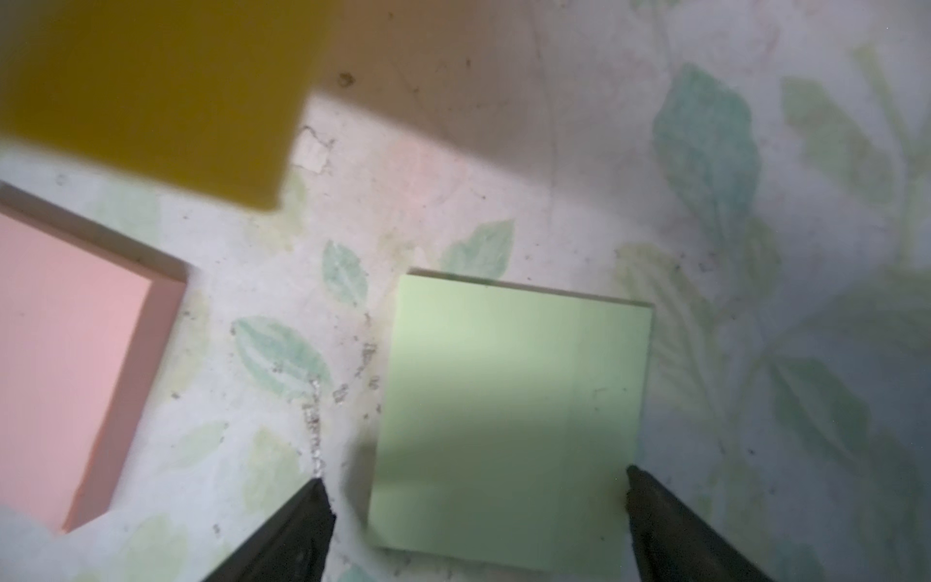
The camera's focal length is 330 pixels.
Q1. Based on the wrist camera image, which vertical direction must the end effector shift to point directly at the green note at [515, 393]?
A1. Up.

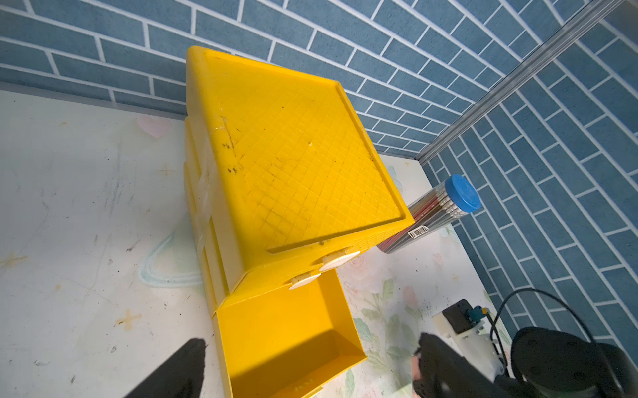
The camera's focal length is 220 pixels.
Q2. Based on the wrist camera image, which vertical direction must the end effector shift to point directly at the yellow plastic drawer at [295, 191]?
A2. Up.

